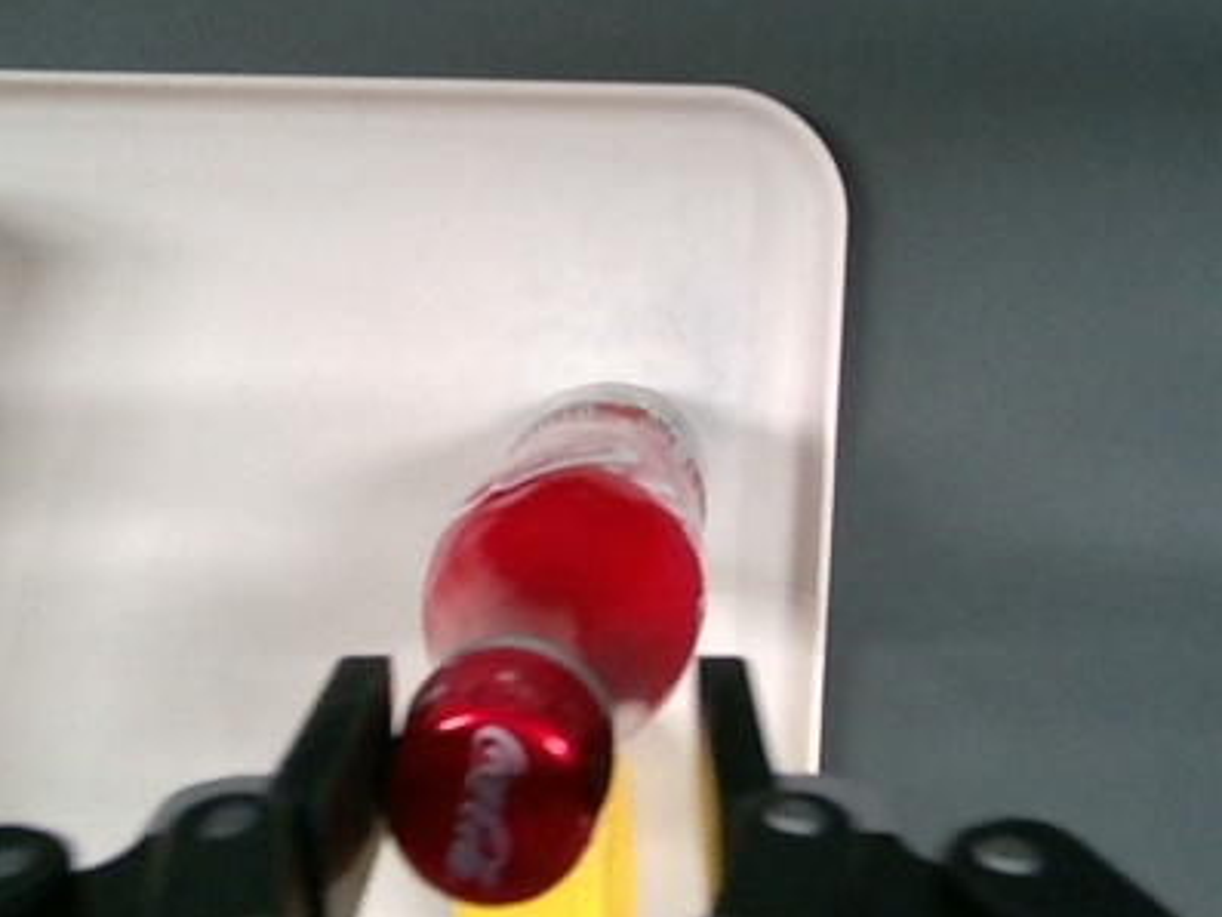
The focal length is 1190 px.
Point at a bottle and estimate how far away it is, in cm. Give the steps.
Location: (564, 586)
Edges: (430, 575), (661, 704)
Span in the image = sqrt((661 - 430)**2 + (704 - 575)**2) = 265 px
Physical span ~ 4.3 cm
Distance from the camera = focal length * physical span / span in the image = 1190 * 4.3 / 265 = 19.3 cm
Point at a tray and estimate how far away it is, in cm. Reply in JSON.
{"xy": [229, 327], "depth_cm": 33.5}
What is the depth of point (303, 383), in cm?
33.4
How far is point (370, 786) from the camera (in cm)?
14.0
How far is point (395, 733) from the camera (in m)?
0.145
